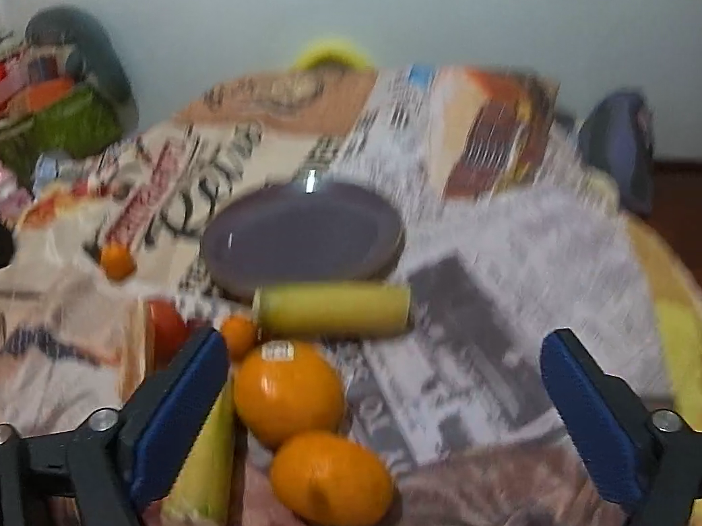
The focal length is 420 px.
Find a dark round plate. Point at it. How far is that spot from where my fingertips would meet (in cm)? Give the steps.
Where the fingertips would meet: at (385, 339), depth ≈ 12.9 cm
Dark round plate: at (313, 229), depth ≈ 41.6 cm
Forward = object depth − fingertip depth = 41.6 − 12.9 = 28.7 cm
Right of the fingertips ≈ -7.0 cm
Down from the fingertips ≈ -3.1 cm
Straight-line distance = √(forward² + right² + down²) = √(28.7² + (-7.0)² + (-3.1)²) = 29.7 cm
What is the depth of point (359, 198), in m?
0.442
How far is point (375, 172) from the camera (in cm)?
51.0
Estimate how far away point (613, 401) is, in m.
0.073
